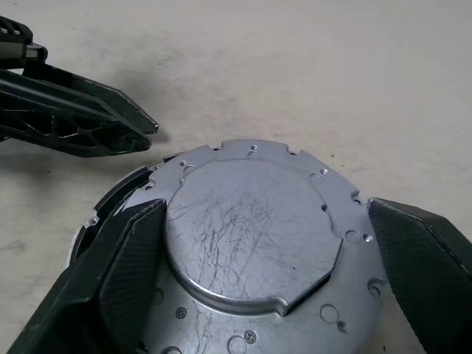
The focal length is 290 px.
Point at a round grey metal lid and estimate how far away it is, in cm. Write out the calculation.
Pixel: (271, 268)
Edges: (163, 248), (376, 245)
Apparent size = sqrt((376 - 163)**2 + (248 - 245)**2) = 213 px
True size ~ 6.4 cm
Distance = focal length * true size / apparent size = 290 * 6.4 / 213 = 8.7 cm
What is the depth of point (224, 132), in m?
0.16
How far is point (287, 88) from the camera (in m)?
0.19
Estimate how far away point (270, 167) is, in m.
0.10
